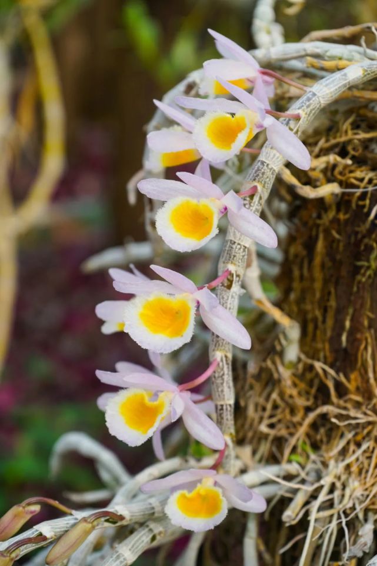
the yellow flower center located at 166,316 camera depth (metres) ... 0.36
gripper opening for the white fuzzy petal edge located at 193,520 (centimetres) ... 2
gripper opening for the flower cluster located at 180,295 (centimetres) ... 6
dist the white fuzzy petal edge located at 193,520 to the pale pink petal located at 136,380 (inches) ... 2
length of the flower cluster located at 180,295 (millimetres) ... 176
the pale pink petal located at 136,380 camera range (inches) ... 14
